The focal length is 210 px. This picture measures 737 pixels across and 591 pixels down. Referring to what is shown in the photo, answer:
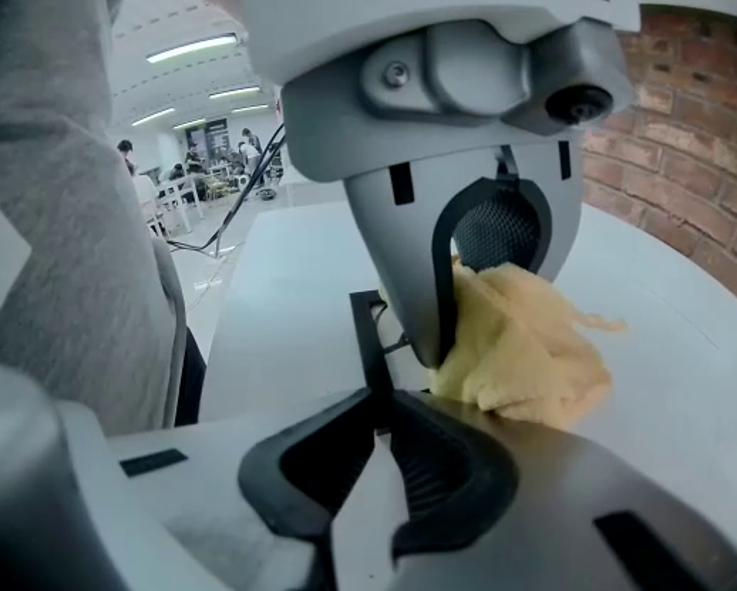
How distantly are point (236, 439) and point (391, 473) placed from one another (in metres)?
0.09

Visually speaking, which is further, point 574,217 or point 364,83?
point 574,217

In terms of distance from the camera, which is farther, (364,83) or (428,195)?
(428,195)

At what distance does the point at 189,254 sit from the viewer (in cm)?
217.8

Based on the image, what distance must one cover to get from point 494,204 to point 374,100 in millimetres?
83

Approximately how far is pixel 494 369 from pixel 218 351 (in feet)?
0.63

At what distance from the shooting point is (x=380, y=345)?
149 mm

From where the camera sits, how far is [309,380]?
0.452ft

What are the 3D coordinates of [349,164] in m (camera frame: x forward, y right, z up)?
(0.062, -0.007, 0.042)

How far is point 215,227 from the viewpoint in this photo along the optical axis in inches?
105.20

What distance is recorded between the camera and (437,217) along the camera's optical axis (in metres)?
0.08

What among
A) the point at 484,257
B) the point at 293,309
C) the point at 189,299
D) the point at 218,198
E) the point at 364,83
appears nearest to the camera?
the point at 364,83

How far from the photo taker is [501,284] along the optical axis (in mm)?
96

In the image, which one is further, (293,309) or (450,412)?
(293,309)

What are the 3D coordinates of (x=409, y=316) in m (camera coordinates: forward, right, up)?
(0.102, 0.019, -0.010)

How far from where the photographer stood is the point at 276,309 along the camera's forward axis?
7.61 inches

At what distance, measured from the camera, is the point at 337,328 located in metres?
0.17

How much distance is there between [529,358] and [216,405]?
0.18 meters

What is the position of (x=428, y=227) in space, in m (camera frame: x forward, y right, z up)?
(0.079, 0.023, 0.027)

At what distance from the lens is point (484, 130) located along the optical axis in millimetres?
56

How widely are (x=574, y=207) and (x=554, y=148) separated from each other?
0.04 m

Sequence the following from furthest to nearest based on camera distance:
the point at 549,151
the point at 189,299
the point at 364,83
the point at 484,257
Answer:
the point at 189,299 > the point at 484,257 > the point at 549,151 > the point at 364,83

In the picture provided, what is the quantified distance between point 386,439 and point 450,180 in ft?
0.42
